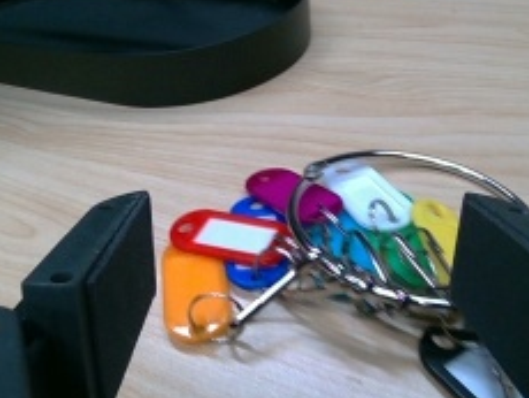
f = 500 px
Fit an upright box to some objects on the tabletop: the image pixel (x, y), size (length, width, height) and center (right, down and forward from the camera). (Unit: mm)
orange key tag: [198, 307]; [38, 22, 17]; [-23, 27, 161] mm

